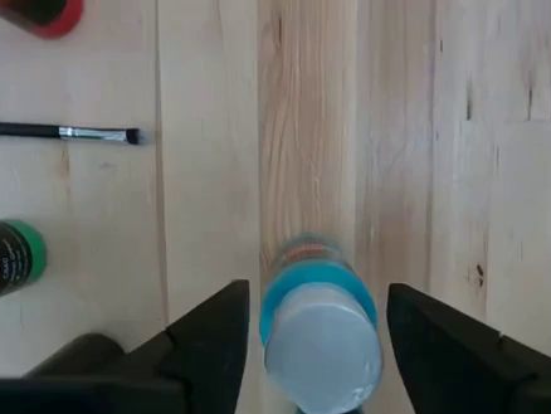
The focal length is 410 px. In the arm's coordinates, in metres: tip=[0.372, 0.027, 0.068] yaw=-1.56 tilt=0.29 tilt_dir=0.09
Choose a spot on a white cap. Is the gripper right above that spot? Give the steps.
White cap: pixel (318, 337)
Going straight down, the gripper lands at: (321, 297)
Offset right in the picture ≈ -0.002 m
Offset up in the picture ≈ -0.005 m
Picture right, in the arm's axes = (cos(yaw), sin(yaw)) = (cos(-1.56), sin(-1.56)) = (0.011, -1.000)
Picture up, in the arm's axes = (-sin(yaw), cos(yaw)) = (1.000, 0.011)
Move = offset right · picture right + offset up · picture up = -0.002 · (0.011, -1.000) + (-0.005) · (1.000, 0.011) = (-0.005, 0.002) m
Target = tip + move = (0.372, 0.027) + (-0.005, 0.002) = (0.367, 0.029) m
Length of the move = √((-0.005)² + 0.002²) = 0.005 m
Lined up (within 0.02 m)? 0.005 < 0.02, so yes
